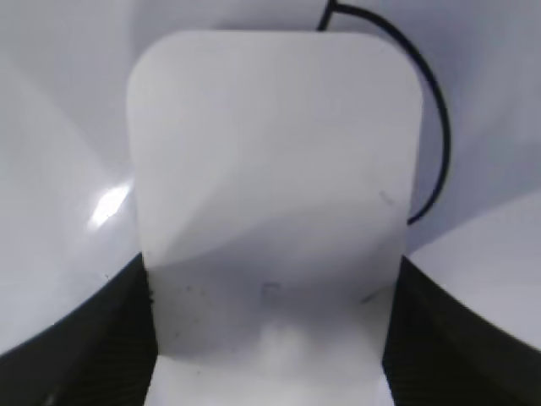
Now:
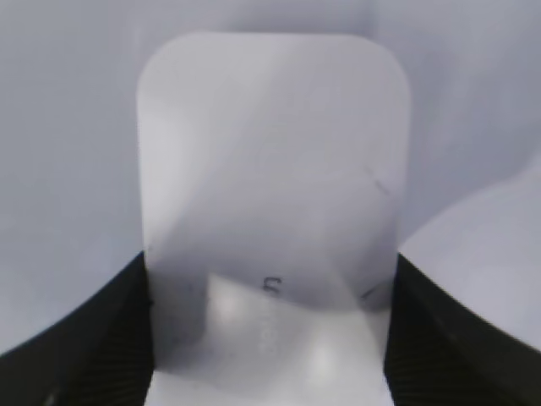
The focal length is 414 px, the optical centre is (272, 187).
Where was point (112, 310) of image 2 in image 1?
on the gripper
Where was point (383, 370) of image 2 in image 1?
moved
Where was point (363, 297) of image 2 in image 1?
moved
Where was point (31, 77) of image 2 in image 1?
out of view
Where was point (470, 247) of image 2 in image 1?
out of view
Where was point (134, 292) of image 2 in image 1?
on the gripper
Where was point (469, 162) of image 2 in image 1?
out of view
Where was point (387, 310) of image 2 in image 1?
on the gripper
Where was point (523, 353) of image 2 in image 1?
on the gripper
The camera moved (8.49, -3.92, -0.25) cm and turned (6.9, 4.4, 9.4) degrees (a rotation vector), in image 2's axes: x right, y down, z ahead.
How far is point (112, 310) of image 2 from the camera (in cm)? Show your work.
Match in image 1: it moves with the camera, so can't triangulate
Depth ≈ 8.4 cm
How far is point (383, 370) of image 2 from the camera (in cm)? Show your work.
Match in image 1: it moved, so can't triangulate
Depth ≈ 10.8 cm
